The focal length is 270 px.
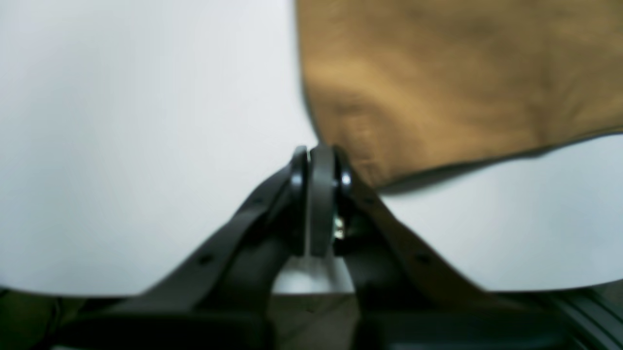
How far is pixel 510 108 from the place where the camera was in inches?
4.47

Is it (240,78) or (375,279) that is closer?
(375,279)

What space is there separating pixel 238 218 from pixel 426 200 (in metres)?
0.09

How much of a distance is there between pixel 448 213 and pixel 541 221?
0.05 m

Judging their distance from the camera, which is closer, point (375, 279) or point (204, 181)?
point (375, 279)

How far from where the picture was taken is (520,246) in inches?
5.23

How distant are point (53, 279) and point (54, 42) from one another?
0.377 ft

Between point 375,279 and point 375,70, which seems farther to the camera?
point 375,70

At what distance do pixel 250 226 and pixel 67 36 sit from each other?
11.7 centimetres

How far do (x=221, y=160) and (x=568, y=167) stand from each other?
0.534 ft

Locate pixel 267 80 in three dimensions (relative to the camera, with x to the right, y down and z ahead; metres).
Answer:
(-0.021, -0.041, 0.113)

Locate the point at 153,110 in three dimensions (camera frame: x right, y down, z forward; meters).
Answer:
(-0.072, -0.030, 0.115)

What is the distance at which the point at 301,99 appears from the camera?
0.375 ft

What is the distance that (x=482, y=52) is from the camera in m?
0.11

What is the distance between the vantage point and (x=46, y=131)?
0.383ft

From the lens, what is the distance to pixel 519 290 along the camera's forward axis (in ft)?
0.46

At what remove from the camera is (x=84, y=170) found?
121 mm

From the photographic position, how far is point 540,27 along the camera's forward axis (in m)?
0.11

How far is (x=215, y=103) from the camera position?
115 millimetres

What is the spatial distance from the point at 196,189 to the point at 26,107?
0.08 m

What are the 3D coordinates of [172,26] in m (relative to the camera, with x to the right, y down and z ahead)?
(-0.059, -0.063, 0.108)
